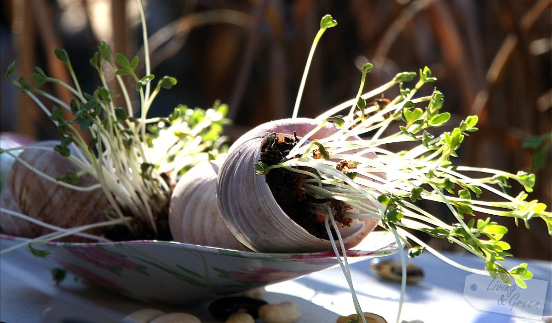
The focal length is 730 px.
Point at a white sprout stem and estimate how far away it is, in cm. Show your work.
Location: (307, 71)
Endpoints: (292, 117), (321, 27)
Size in the image = √((321 − 292)² + (117 − 27)²) = 95 px
Actual size ≈ 1.9 cm
Depth = focal length × actual size / size in the image = 730 × 1.9 / 95 = 14.6 cm
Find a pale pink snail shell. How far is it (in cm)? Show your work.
Location: (259, 201)
Endpoints: (235, 142), (307, 251)
Size in the image = √((307 − 235)² + (251 − 142)²) = 131 px
Actual size ≈ 2.4 cm
Depth = focal length × actual size / size in the image = 730 × 2.4 / 131 = 13.4 cm
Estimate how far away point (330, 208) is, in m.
0.13
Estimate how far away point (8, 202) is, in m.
0.17
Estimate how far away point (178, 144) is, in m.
0.18
